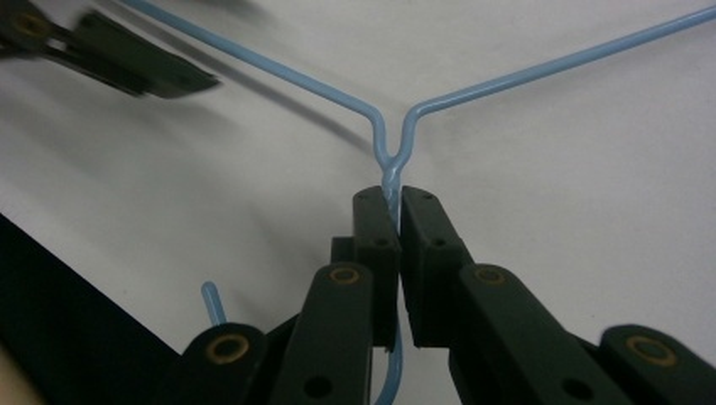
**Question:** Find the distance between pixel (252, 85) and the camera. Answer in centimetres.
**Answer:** 15 centimeters

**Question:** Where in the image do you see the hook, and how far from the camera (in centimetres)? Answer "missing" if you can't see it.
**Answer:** (210, 302), 15 centimeters

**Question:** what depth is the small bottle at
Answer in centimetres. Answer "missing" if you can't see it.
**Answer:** missing

